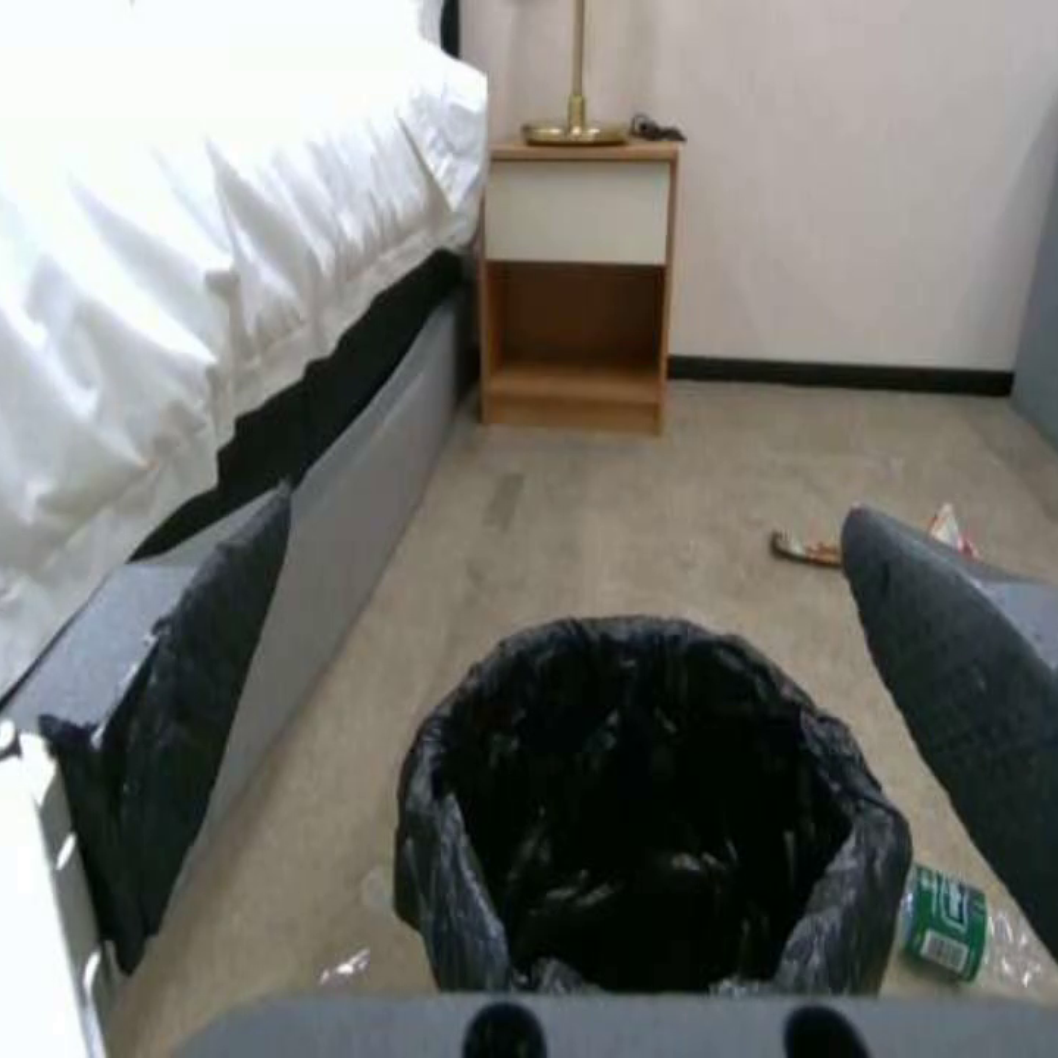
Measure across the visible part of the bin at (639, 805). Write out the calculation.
Actual size ≈ 26.3 cm
Edges: (398, 805), (894, 805)
Apparent size = 894 - 398 = 496 px
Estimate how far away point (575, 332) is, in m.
1.79
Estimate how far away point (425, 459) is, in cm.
131.6
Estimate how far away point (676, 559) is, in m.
1.17
